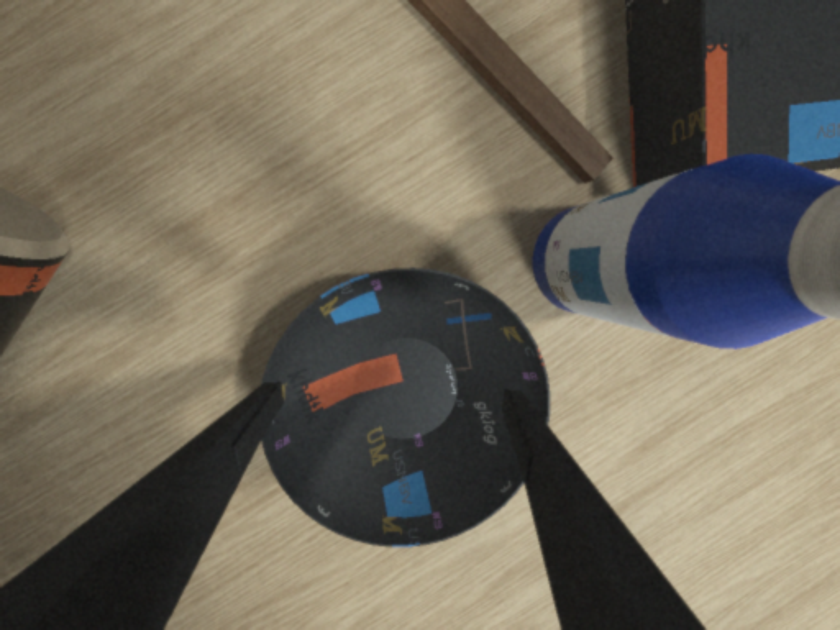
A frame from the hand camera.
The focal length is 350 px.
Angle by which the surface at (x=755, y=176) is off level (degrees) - 58°
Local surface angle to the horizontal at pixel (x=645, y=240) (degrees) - 90°
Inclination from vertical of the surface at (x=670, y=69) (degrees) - 0°
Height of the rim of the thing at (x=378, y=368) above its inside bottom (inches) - 1.3 in
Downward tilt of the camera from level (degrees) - 80°
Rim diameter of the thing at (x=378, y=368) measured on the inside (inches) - 4.8 in
